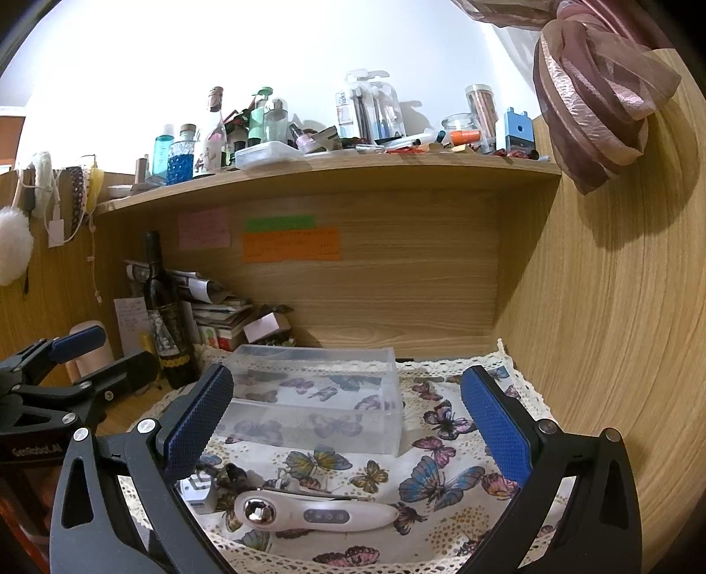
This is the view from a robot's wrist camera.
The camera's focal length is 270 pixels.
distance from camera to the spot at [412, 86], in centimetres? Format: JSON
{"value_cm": 43.2}

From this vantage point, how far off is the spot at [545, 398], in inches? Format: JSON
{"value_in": 11.2}

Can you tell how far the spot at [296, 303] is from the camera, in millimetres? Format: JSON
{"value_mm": 551}

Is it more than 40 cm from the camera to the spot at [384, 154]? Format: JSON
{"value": false}

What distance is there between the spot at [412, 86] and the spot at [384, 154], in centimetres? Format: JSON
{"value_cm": 33.4}

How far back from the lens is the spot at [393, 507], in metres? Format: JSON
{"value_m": 0.196}

